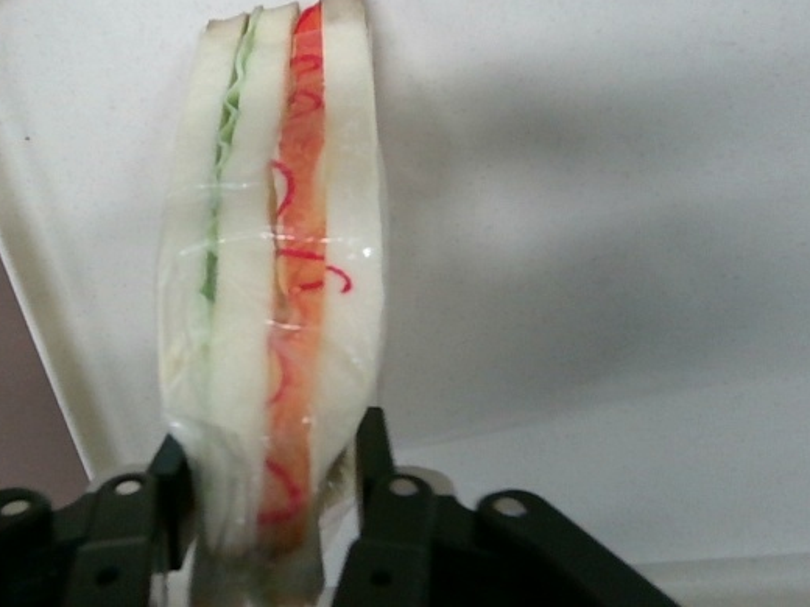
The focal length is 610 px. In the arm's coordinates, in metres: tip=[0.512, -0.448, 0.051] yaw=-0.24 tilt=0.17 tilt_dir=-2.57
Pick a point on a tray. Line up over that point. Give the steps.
Tray: at (575, 94)
Where the gripper would land: (285, 434)
Offset right in the image: about 0.080 m
Offset up in the image: about 0.086 m
Image right, in the arm's axes = (cos(yaw), sin(yaw)) = (cos(-0.24), sin(-0.24)) = (0.971, -0.238)
Image up, in the arm's axes = (-sin(yaw), cos(yaw)) = (0.238, 0.971)
Move = offset right * image right + offset up * image up = 0.080 * (0.971, -0.238) + 0.086 * (0.238, 0.971) = (0.098, 0.064) m
Target = tip + move = (0.512, -0.448) + (0.098, 0.064) = (0.610, -0.384) m
Length of the move = sqrt(0.098^2 + 0.064^2) = 0.117 m
Lined up to begin with (within 0.02 m)? 0.117 >= 0.02, so no
